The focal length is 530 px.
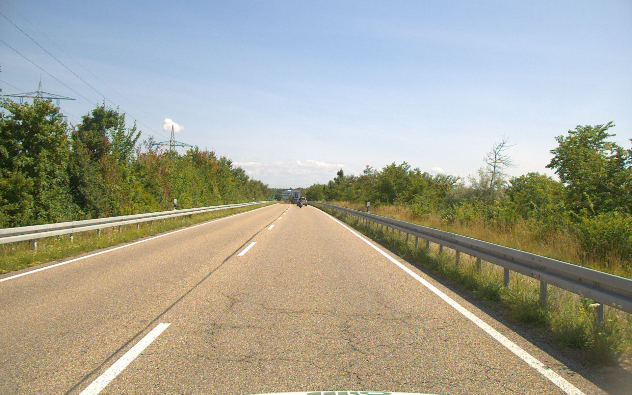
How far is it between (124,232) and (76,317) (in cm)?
1220

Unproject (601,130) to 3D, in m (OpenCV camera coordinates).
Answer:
(12.06, -2.62, 22.88)

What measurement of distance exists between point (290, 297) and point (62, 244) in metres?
8.47

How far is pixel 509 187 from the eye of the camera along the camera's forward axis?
3791 centimetres

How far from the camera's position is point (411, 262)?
12.5 meters

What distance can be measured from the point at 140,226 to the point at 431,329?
17.1 metres

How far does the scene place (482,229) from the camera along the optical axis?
19504 mm

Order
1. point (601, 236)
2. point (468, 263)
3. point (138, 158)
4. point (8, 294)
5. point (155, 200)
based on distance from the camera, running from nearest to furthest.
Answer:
1. point (8, 294)
2. point (468, 263)
3. point (601, 236)
4. point (155, 200)
5. point (138, 158)

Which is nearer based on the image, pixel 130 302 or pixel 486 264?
pixel 130 302

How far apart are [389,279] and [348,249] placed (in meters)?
5.66

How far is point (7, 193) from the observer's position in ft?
61.9

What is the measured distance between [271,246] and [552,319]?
35.6 feet

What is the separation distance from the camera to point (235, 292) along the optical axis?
28.0ft

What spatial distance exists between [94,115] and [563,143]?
70.8 ft

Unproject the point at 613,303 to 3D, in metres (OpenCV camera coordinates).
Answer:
(2.95, 1.05, 5.37)

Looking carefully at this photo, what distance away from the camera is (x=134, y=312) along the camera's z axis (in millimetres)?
7082

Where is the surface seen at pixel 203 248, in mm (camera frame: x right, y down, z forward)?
(-3427, 1517, 15528)

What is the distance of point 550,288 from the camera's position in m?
6.93

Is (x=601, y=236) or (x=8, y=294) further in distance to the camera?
(x=601, y=236)

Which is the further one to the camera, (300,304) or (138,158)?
(138,158)

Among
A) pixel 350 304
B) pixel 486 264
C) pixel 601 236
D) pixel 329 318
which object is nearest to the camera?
pixel 329 318

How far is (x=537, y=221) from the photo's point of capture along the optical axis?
1980 centimetres

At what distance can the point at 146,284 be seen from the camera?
365 inches
